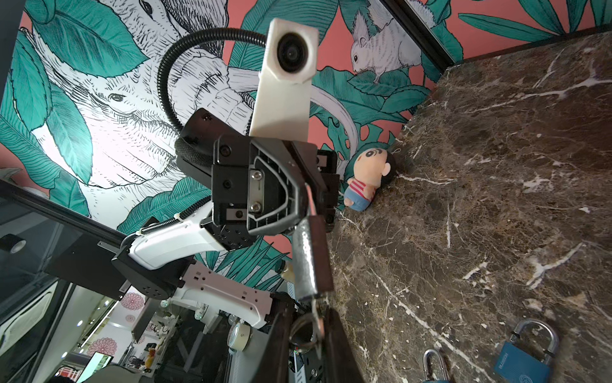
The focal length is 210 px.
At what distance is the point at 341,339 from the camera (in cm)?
7.1

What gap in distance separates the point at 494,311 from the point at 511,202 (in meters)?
0.154

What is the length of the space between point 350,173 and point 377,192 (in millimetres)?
161

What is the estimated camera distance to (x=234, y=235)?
0.913ft

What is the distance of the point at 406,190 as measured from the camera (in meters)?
0.520

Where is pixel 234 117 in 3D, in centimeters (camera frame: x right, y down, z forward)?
(-20.5, -22.6, 63.9)

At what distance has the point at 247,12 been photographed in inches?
21.91

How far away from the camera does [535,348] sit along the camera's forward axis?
0.772 ft

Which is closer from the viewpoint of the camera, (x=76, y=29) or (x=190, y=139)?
(x=190, y=139)

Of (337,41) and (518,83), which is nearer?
(518,83)

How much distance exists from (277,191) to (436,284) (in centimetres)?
34.5

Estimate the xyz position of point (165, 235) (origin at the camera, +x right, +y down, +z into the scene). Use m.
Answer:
(-0.211, 0.052, 0.327)

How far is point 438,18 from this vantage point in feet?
1.826

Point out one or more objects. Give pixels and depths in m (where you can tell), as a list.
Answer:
- padlock [311,259]: 0.082 m
- key ring [302,331]
- small key [316,310]: 0.081 m

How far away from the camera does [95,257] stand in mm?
744

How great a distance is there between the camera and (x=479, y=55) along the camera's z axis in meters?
0.561

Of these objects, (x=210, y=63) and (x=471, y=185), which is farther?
(x=210, y=63)

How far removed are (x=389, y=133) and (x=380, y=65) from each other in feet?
0.648
